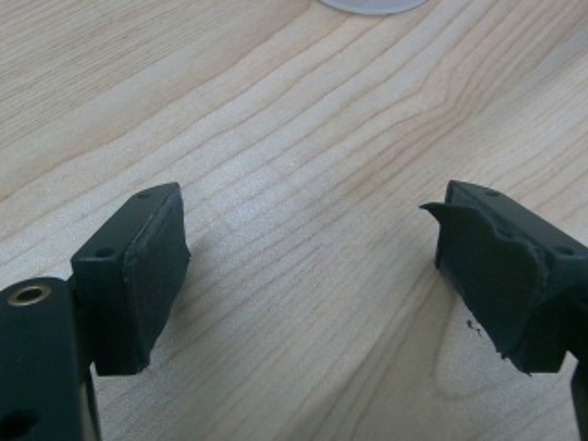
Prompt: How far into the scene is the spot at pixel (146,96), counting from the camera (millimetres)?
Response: 130 millimetres

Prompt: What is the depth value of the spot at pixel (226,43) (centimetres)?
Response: 14.0 centimetres

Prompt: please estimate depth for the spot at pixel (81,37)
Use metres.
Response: 0.141 metres

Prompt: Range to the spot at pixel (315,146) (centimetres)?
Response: 12.3 centimetres

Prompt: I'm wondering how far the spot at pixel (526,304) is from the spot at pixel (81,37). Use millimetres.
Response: 159 millimetres

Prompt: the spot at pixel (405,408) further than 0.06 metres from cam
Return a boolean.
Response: true

